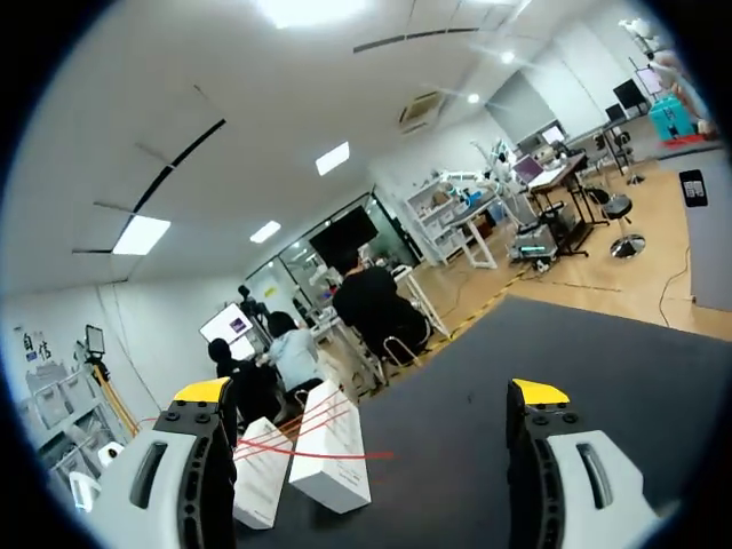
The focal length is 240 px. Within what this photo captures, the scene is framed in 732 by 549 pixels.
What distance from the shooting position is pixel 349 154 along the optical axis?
146.38 inches

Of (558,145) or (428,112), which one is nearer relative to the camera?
(558,145)

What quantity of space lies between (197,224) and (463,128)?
535.4 centimetres

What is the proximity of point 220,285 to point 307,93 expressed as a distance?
4.324m

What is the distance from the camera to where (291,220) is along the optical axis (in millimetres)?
4960

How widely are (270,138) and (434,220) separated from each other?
11.123ft

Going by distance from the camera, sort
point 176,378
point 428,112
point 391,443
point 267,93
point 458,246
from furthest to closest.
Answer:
1. point 458,246
2. point 428,112
3. point 176,378
4. point 267,93
5. point 391,443

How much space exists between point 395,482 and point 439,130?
18.175 feet

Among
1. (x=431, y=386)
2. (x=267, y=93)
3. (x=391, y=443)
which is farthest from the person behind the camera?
(x=267, y=93)

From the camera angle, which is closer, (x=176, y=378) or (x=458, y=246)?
(x=176, y=378)

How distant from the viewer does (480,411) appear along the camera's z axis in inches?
12.08

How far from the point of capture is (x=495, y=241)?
365.2 centimetres

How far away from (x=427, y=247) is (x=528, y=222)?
280.0cm

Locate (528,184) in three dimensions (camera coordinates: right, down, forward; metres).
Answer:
(1.365, -0.827, 1.661)

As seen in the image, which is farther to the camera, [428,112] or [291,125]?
[428,112]

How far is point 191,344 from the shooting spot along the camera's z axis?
8.839 ft

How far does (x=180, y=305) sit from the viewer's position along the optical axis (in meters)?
2.901

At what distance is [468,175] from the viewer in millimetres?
2288

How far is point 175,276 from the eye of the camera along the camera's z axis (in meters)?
3.153

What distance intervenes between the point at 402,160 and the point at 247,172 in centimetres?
319.7

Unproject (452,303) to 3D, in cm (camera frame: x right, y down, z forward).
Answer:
(96.0, 28.8, 277.6)

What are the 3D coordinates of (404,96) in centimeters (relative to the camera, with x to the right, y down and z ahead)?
(45.0, -256.6, 265.3)

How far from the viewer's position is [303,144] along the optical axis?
2610mm
